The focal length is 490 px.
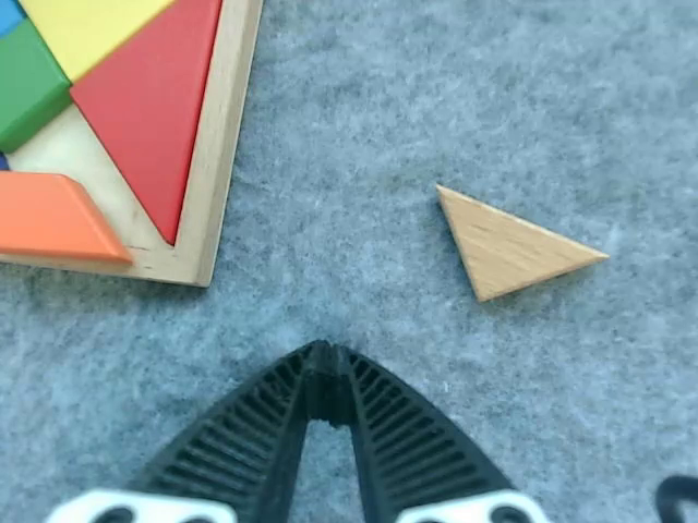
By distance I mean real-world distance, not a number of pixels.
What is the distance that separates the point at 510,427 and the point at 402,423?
0.146ft

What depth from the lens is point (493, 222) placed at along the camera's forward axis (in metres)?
0.129

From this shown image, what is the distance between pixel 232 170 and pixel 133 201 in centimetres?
3.4

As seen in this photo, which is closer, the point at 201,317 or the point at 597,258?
the point at 597,258

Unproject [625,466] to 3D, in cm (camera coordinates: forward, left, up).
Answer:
(12.3, -6.6, -5.1)

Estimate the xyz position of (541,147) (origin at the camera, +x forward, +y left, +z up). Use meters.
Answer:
(0.138, -0.050, 0.032)

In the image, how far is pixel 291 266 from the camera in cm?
14.6

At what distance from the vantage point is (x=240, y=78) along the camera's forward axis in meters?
0.156

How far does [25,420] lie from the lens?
0.493ft

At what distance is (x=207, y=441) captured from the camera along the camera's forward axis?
0.300ft

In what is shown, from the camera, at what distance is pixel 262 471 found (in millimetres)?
86

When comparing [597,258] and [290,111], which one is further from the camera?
[290,111]

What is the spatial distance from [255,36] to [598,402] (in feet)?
0.492

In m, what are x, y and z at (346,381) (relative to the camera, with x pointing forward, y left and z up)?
(0.112, 0.003, -0.027)

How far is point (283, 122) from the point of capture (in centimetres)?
15.5

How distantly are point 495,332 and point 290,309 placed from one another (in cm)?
5.8

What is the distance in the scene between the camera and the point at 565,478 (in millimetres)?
125

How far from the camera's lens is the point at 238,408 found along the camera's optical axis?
101mm

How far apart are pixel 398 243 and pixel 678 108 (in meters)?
0.084

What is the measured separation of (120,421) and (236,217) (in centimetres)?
6.9
